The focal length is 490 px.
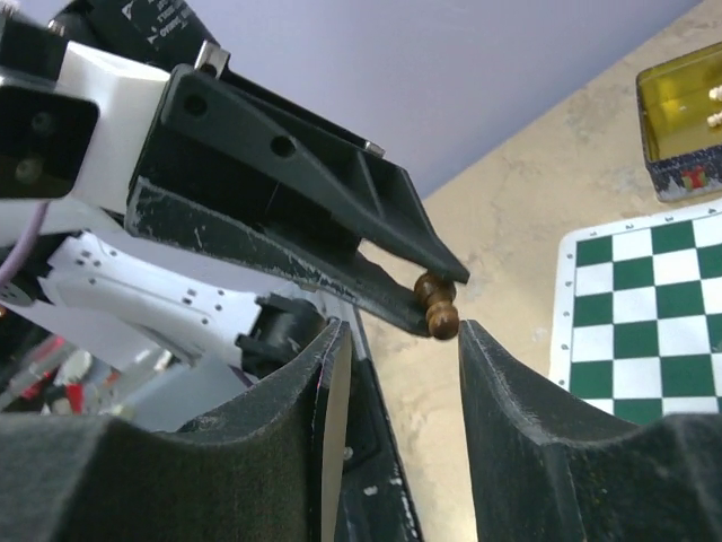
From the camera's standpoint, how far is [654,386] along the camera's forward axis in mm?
366

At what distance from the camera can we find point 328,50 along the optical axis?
2.091 feet

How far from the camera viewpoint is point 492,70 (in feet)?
2.243

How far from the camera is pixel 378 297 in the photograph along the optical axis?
0.178m

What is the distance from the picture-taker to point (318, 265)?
186mm

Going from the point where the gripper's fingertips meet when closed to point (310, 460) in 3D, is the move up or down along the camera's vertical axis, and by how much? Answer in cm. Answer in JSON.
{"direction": "down", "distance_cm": 1.8}

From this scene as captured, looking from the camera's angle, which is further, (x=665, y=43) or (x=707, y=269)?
(x=665, y=43)

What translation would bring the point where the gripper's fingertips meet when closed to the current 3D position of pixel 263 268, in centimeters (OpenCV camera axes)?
(-5.0, -1.9, 4.3)

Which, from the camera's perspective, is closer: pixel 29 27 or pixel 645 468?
pixel 645 468

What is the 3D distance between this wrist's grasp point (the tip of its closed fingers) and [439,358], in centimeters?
39.4

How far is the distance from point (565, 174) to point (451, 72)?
22.0 centimetres

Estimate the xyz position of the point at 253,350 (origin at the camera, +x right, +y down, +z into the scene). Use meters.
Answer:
(-0.100, 0.075, 0.472)

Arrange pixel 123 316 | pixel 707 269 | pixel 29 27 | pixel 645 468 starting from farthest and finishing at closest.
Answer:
pixel 123 316
pixel 707 269
pixel 29 27
pixel 645 468

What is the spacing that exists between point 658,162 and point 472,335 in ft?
1.393

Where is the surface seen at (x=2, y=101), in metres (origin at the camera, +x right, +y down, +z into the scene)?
(-0.110, -0.052, 0.162)

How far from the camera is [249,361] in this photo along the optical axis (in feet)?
1.579

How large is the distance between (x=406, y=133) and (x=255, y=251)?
56.9 cm

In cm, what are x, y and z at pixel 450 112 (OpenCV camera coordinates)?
(13.1, -23.1, 70.8)

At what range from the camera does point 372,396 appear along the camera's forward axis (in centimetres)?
53.9

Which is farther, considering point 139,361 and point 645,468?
point 139,361

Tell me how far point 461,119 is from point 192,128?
60.0 cm

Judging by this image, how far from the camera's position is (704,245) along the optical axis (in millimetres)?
415

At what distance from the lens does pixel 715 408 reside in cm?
33.0

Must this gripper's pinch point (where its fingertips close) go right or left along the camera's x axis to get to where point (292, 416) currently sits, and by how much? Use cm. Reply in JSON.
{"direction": "left", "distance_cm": 2.4}

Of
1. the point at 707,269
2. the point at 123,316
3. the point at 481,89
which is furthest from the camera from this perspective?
the point at 481,89

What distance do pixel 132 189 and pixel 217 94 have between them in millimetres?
51
